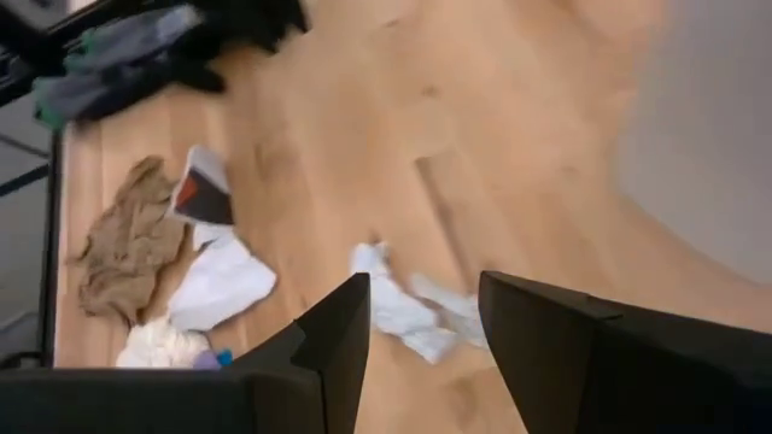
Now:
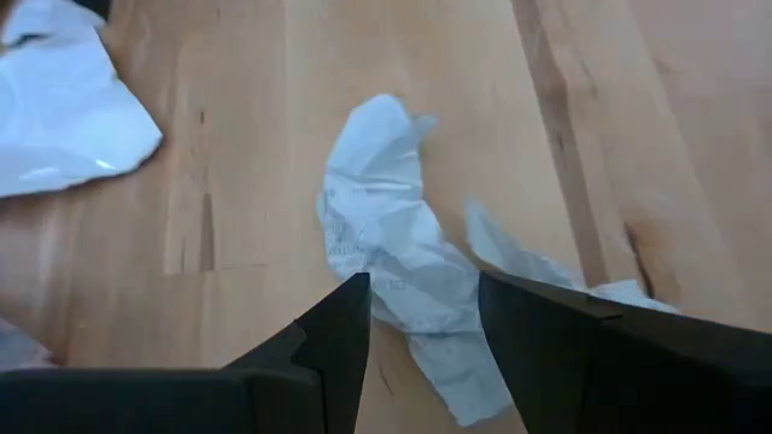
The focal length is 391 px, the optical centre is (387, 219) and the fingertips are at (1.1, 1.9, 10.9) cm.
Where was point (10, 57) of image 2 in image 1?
[202, 256]
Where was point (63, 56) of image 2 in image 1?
[225, 250]
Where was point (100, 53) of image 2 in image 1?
[240, 245]
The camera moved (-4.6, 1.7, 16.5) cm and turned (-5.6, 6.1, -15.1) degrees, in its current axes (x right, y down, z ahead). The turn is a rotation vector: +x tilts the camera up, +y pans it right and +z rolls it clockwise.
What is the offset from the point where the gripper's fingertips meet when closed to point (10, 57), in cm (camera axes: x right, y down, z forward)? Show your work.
Match in image 1: (202, 256)
Lens distortion: small
Without the rotation = (202, 256) rotated by (5.6, -6.1, 15.1) degrees = (150, 161)
Shift in x = 150 - 10 = 140 px
Pixels from centre = 150 - 387 = -237 px
Depth = (focal length × move right - pixels from centre × move ahead) / shift = (391 × (-4.6) - (-237) × 16.5) / 140 = (-1798.6 - (-3910.5)) / 140 = 2111.9 / 140 = 15.1 cm
Right of the camera = (x - centre x) × depth / focal length = (10 - 387) × 15.1 / 391 = -14.6 cm
Down from the camera = (y - centre y) × depth / focal length = (57 - 219) × 15.1 / 391 = -6.3 cm
Offset = (right, down, depth) - fingertips = (-14.6, -6.3, 15.1) - (1.1, 1.9, 10.9) = (-15.7, -8.2, 4.2) cm
Between the fingers? no
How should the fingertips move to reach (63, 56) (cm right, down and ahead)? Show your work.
Match in image 1: (225, 250)
Lens distortion: small
Without the rotation = (225, 250) rotated by (5.6, -6.1, 15.1) degrees = (176, 161)
Shift in x = 176 - 63 = 113 px
Pixels from centre = 176 - 387 = -211 px
Depth = (focal length × move right - pixels from centre × move ahead) / shift = (391 × (-4.6) - (-211) × 16.5) / 113 = (-1798.6 - (-3481.5)) / 113 = 1682.9 / 113 = 14.9 cm
Right of the camera ≈ -12.5 cm
Down from the camera ≈ -6.3 cm
Offset = (right, down, depth) - fingertips = (-12.5, -6.3, 14.9) - (1.1, 1.9, 10.9) = (-13.6, -8.2, 4.0) cm
Between the fingers? no
